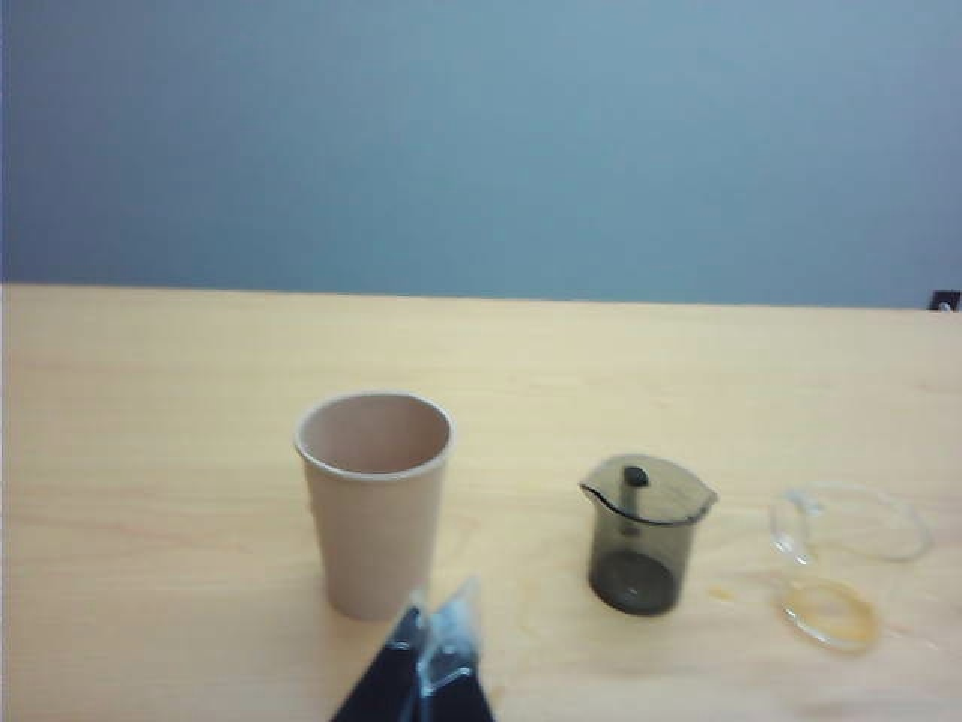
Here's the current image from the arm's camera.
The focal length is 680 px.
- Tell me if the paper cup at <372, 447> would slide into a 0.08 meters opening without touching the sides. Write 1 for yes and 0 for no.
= 1
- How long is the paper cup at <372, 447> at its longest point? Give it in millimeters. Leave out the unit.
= 110
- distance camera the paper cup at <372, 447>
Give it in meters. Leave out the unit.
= 0.355
